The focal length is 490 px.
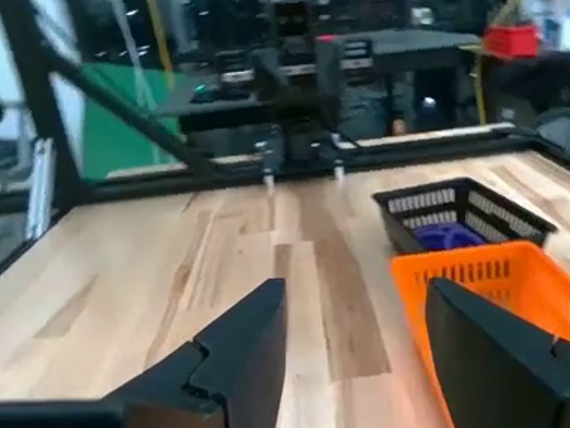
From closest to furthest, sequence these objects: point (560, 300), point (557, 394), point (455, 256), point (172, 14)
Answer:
1. point (557, 394)
2. point (560, 300)
3. point (455, 256)
4. point (172, 14)

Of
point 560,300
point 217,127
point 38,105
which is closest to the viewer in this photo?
point 560,300

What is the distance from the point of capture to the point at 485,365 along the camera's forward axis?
0.246 ft

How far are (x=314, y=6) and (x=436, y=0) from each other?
3094mm

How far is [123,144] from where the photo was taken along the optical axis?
2126 mm

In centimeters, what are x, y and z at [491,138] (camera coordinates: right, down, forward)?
(34.5, -12.6, 79.0)

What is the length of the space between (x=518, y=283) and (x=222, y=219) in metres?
0.40

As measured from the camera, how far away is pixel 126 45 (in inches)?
165.24

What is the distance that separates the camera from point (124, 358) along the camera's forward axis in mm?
399

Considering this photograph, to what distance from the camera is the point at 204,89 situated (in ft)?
4.11

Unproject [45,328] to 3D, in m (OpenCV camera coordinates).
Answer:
(-0.219, 0.105, 0.458)

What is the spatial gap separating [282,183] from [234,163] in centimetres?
11.5

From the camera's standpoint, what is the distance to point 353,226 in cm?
57.0

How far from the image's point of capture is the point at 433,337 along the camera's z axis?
0.10m

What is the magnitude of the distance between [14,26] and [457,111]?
99.74 inches

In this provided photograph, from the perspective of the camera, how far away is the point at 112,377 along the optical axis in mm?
379

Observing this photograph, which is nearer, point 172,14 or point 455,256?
point 455,256

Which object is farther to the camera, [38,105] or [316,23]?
[38,105]

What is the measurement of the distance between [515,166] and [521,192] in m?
0.11

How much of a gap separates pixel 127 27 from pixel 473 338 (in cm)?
454.9

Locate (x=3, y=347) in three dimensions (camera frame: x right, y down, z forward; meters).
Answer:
(-0.246, 0.118, 0.439)

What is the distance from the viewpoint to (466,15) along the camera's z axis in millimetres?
3044

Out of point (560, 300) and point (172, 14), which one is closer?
point (560, 300)
